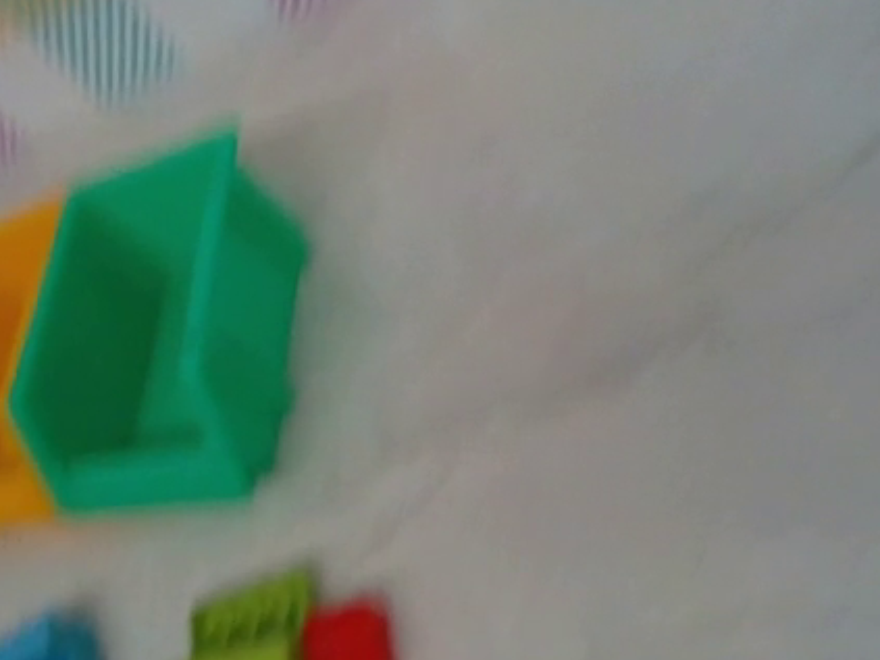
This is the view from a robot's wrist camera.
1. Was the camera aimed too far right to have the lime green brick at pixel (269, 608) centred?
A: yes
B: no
A: yes
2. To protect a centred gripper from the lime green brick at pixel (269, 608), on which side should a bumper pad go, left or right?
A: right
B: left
B: left
